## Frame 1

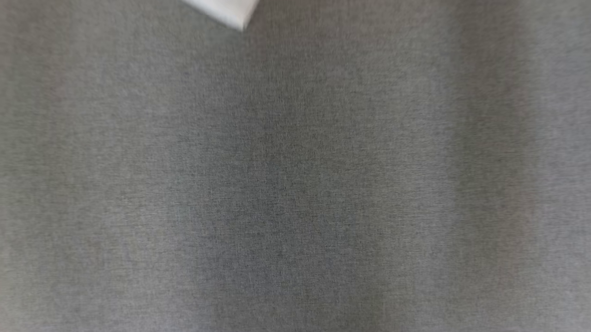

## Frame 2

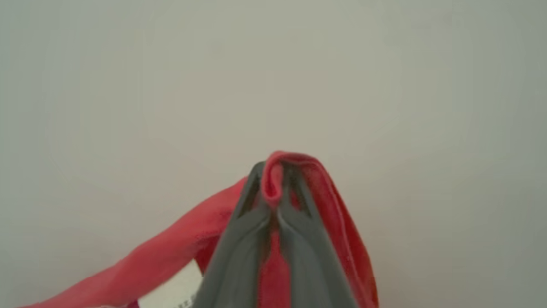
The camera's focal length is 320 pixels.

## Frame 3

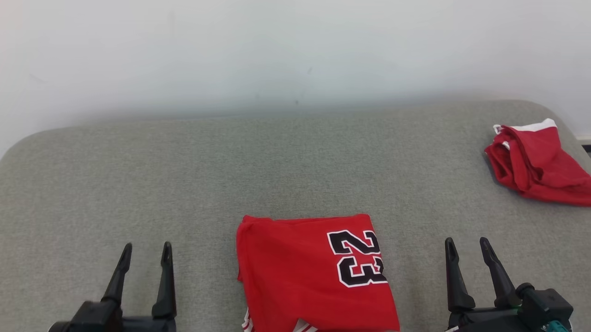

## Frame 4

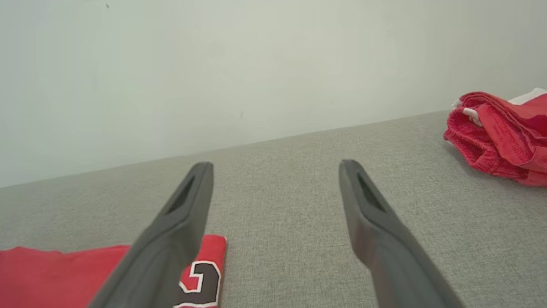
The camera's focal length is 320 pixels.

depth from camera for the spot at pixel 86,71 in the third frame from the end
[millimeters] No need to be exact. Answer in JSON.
{"estimate_mm": 352}
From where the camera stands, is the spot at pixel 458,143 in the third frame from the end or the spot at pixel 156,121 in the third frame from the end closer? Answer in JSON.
{"estimate": "spot at pixel 458,143 in the third frame from the end"}
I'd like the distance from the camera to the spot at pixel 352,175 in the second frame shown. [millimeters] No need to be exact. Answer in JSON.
{"estimate_mm": 298}
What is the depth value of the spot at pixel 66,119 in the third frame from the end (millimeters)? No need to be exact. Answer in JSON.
{"estimate_mm": 372}
